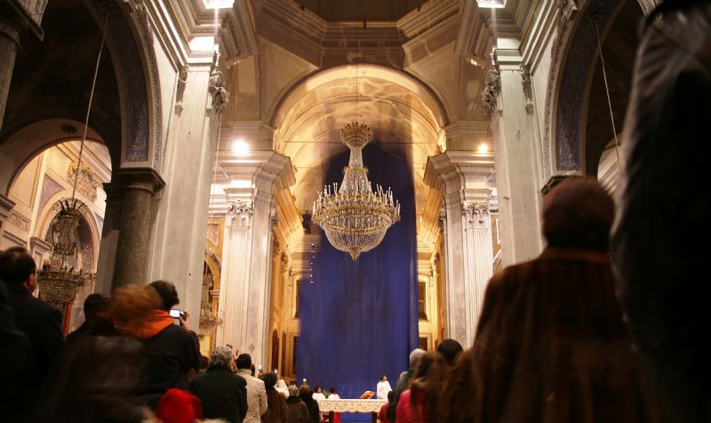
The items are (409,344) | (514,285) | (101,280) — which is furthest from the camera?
(409,344)

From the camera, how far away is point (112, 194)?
708 cm

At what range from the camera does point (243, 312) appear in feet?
39.3

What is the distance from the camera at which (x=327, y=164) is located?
61.0ft

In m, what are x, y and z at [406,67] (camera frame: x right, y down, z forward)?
(1.24, -3.51, 14.02)

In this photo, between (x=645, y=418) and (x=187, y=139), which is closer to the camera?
(x=645, y=418)

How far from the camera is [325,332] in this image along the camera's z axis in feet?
54.6

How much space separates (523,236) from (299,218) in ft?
45.1

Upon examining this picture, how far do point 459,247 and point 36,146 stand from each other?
8742 millimetres

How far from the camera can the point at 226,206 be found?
45.4ft

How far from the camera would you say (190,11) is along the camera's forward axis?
24.8ft

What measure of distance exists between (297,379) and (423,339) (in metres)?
7.28

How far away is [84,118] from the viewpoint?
8320 millimetres

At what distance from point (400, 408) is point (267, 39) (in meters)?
11.4

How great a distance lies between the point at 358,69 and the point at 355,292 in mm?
6469

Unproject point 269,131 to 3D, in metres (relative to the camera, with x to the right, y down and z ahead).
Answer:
(-1.97, -1.82, 13.24)

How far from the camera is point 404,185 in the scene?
663 inches

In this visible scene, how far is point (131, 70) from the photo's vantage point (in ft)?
22.0

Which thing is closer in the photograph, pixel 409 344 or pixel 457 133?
pixel 457 133

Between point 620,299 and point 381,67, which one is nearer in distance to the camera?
point 620,299

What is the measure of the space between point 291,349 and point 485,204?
11.1m

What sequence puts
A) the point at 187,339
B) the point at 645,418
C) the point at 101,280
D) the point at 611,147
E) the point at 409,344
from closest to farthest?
the point at 645,418 < the point at 187,339 < the point at 101,280 < the point at 611,147 < the point at 409,344

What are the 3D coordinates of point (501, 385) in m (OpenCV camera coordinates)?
(0.31, 0.36, 1.21)
